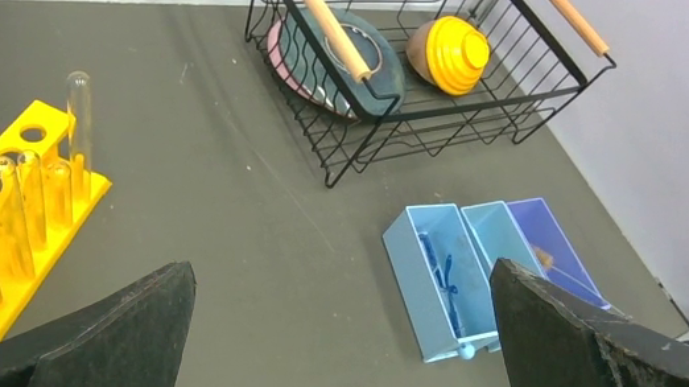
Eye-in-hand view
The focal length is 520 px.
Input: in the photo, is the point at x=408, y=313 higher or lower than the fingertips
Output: lower
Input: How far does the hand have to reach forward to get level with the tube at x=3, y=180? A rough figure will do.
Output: 179 millimetres
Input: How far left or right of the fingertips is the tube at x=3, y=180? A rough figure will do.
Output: 254 millimetres to the left
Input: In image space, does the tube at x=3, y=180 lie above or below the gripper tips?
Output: above
